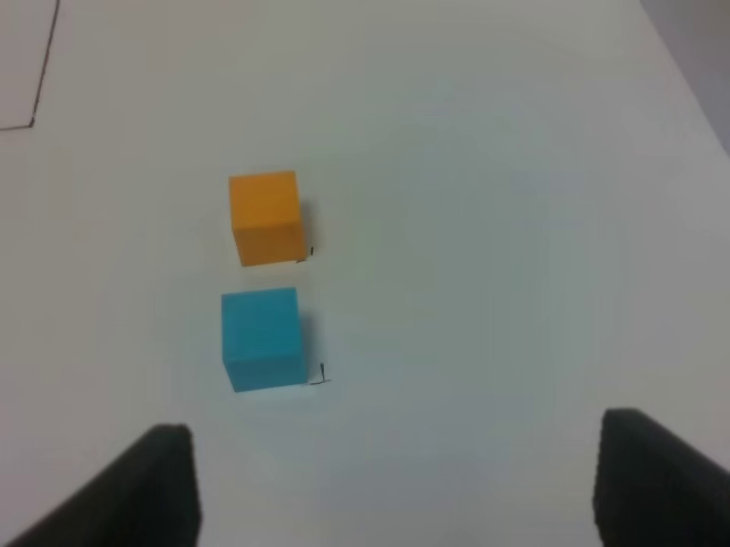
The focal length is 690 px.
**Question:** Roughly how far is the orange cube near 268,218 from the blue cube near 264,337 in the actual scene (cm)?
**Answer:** approx. 7.9cm

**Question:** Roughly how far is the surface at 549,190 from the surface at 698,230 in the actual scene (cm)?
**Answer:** approx. 9.6cm

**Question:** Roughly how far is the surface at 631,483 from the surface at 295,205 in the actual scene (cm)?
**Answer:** approx. 32.2cm

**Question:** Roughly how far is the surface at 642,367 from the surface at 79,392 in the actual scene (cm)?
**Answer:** approx. 31.3cm

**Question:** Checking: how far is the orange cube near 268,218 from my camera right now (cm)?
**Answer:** approx. 40.3cm

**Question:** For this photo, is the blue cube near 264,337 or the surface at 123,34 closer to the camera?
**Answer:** the blue cube near 264,337

